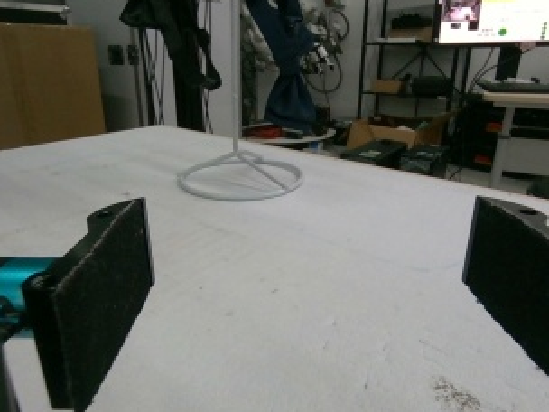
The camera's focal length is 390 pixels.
(1) Where along the depth axis is the surface at (394, 65), counting from the camera?
Solution: 10.5 feet
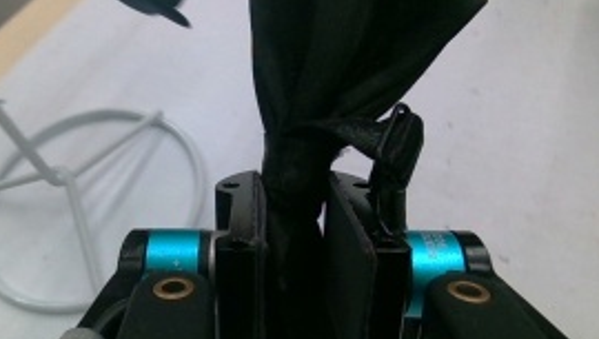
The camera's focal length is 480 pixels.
(2) Where along the depth axis is the surface at (74, 196), counting from the camera?
Solution: 0.8 feet
